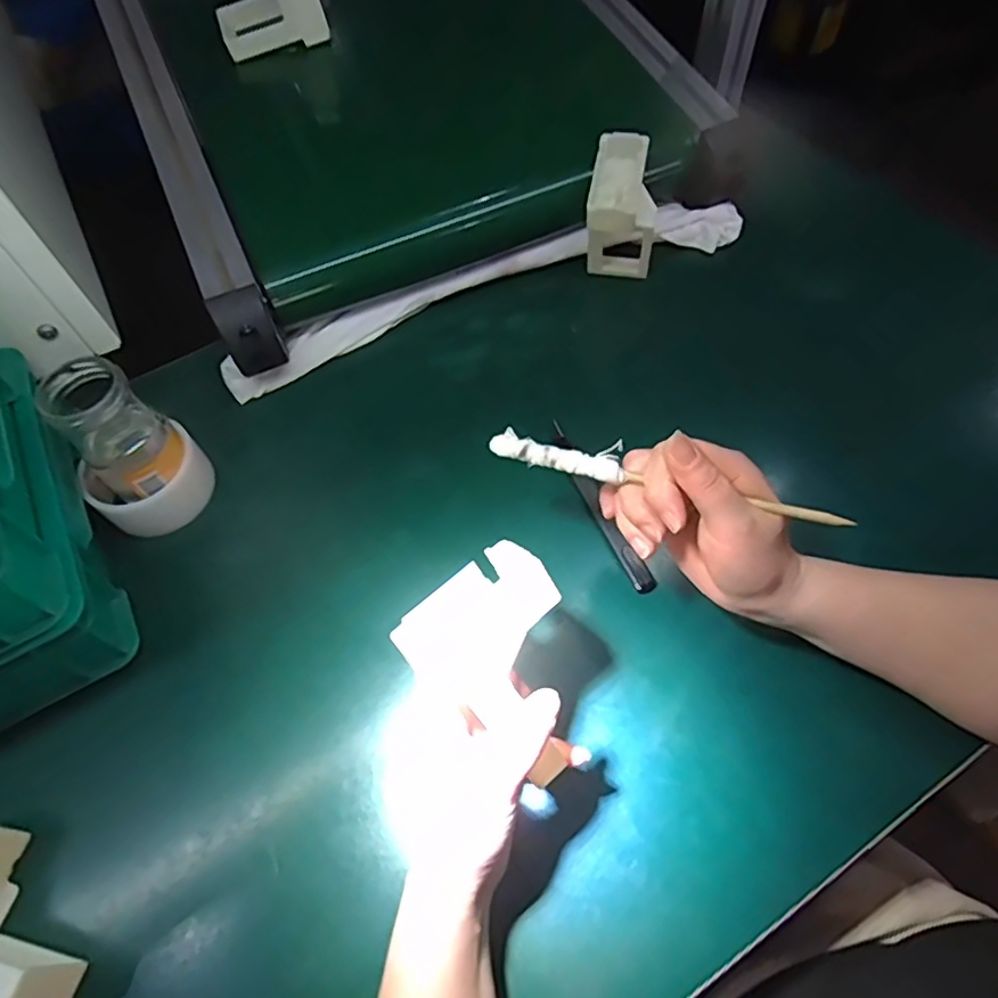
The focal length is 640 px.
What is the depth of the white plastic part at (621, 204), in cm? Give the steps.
Opposite edges: (620, 132), (620, 276)
Actual size ≈ 12.7 cm
Size in pixels = 276 - 132 = 144 px
Depth = focal length × actual size / size in pixels = 640 × 12.7 / 144 = 56.4 cm
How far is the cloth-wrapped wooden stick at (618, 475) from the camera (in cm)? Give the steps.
Opposite edges: (495, 436), (854, 526)
Actual size ≈ 20.1 cm
Size in pixels = √((854 - 495)² + (526 - 436)²) = 370 px
Depth = focal length × actual size / size in pixels = 640 × 20.1 / 370 = 34.8 cm
